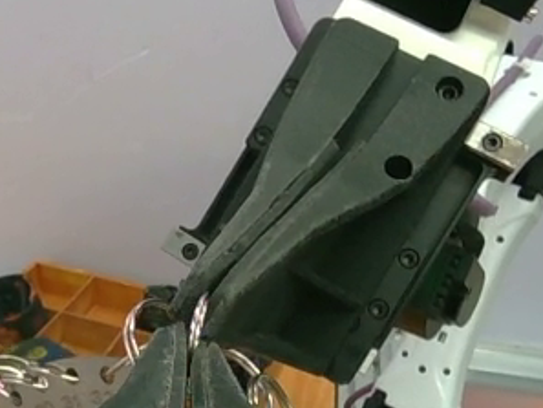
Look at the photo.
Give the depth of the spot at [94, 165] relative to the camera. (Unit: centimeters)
Roughly 85.4 centimeters.
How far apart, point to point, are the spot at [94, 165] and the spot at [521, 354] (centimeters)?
Roughly 57.2 centimeters.
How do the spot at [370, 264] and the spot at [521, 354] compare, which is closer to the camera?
The spot at [370, 264].
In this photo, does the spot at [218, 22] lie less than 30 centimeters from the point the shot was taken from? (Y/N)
N.
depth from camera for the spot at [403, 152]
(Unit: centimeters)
Roughly 20.8 centimeters.
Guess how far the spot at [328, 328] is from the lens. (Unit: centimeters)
Roughly 21.7 centimeters.
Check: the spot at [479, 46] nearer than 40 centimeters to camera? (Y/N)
Y.
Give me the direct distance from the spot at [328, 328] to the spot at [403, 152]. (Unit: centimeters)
Roughly 5.6 centimeters.
